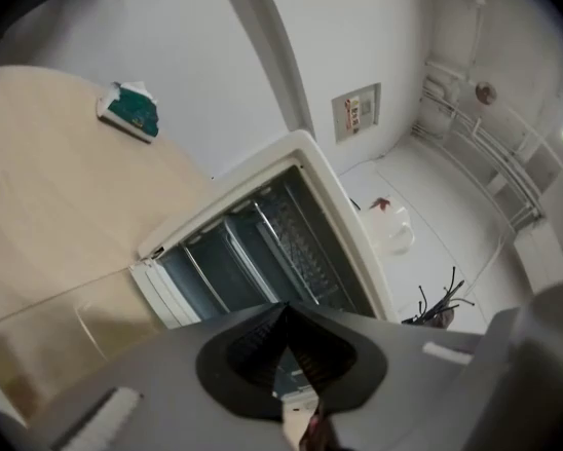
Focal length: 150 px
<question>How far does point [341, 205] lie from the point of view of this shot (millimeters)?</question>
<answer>~146 mm</answer>
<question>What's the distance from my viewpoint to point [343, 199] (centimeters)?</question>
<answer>~14.5 cm</answer>
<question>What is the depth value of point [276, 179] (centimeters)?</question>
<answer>~16.5 cm</answer>
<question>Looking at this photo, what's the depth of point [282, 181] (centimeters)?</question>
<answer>~17.2 cm</answer>
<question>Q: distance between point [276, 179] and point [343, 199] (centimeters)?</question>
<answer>~7.3 cm</answer>
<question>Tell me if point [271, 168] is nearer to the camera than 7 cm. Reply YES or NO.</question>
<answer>NO</answer>
